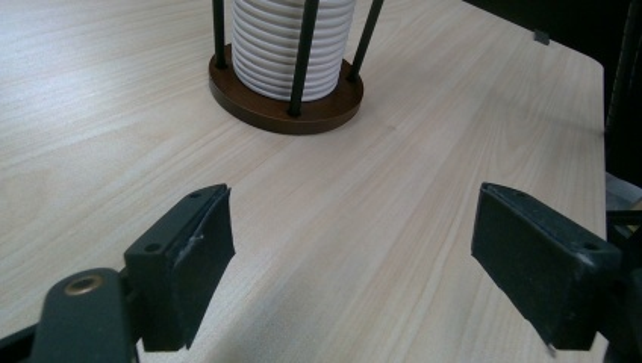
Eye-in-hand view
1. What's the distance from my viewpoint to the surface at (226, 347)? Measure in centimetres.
It's about 12.0 cm away.
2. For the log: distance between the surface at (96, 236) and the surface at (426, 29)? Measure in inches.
About 15.2 in apart.
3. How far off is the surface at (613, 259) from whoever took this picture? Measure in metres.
About 0.061 m.
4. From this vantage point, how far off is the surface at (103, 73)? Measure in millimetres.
205 mm.
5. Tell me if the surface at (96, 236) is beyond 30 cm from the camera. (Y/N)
N.
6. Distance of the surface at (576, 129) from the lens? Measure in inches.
Close to 11.8 in.
